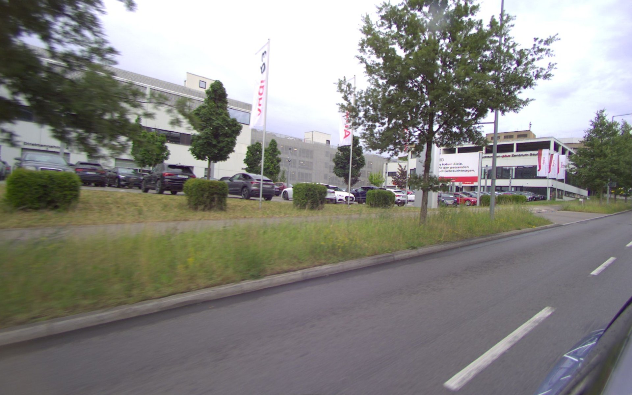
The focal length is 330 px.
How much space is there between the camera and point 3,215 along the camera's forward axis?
354 inches

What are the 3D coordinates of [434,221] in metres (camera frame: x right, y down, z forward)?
(4.61, 0.99, 12.29)

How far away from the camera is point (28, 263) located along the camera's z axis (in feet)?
16.2

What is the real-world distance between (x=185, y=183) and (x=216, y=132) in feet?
25.8

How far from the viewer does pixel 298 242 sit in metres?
7.19

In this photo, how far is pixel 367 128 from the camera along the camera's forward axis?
12386 mm

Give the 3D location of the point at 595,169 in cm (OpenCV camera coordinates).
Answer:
(3295, -271, 3798)

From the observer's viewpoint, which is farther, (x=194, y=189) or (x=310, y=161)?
(x=310, y=161)

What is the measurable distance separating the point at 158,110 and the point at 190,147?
50.4 ft

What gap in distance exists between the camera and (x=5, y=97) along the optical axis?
4.66 meters

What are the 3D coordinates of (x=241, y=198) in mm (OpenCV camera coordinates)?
(-4281, 272, 20025)

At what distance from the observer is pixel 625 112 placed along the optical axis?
3982cm

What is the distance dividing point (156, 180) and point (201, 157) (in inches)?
157

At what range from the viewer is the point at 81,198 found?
11.6 metres

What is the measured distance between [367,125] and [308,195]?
18.8ft

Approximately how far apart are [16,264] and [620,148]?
50.6m

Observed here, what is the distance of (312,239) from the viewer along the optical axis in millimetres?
7234

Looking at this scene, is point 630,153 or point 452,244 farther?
point 630,153

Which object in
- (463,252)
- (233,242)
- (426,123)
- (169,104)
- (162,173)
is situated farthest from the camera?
(162,173)

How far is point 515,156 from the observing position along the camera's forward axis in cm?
6605

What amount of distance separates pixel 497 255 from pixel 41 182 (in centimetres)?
1300

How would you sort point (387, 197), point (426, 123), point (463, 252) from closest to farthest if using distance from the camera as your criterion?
1. point (463, 252)
2. point (426, 123)
3. point (387, 197)

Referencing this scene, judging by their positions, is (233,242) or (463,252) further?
(463,252)
